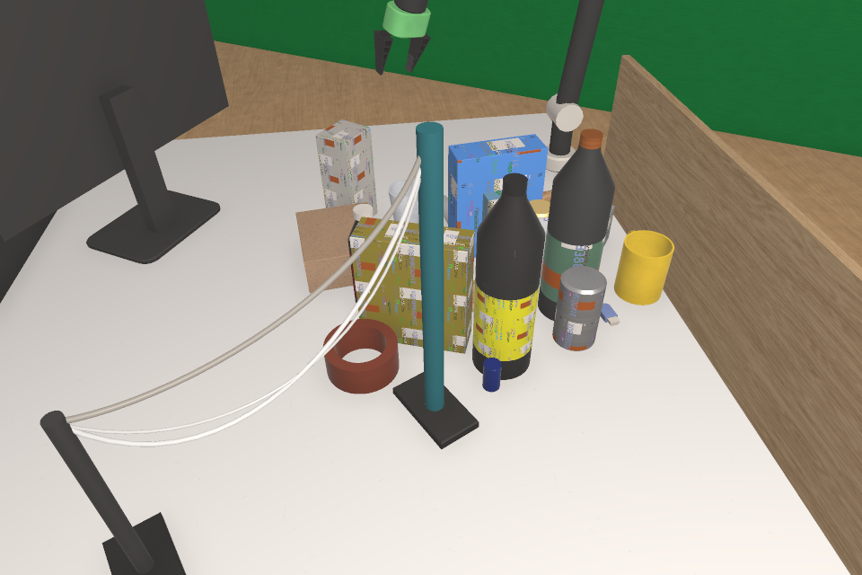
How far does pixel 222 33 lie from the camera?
419.4 centimetres

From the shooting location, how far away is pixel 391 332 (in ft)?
3.048

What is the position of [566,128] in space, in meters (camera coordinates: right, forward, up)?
(0.288, 1.324, 0.338)

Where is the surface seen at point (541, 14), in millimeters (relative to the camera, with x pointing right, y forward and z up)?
(562, 3151, 1382)

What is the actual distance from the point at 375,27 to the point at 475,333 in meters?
3.181

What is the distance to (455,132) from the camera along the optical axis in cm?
155.0

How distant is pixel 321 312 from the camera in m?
1.039

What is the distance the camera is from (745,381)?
1171mm

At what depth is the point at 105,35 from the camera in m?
1.032

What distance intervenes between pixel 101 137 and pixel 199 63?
0.892 ft

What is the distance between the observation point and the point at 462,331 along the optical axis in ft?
3.048

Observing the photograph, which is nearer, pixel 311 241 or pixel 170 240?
pixel 311 241

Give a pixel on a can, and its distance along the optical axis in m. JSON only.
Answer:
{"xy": [578, 307], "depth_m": 0.900}

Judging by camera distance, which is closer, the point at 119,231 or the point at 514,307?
the point at 514,307

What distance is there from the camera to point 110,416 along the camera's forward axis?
0.876 meters

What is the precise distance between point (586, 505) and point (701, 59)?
2774mm

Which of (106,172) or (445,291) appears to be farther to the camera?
(106,172)

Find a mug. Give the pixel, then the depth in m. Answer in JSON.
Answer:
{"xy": [643, 271], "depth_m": 0.998}

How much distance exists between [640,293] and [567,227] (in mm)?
218
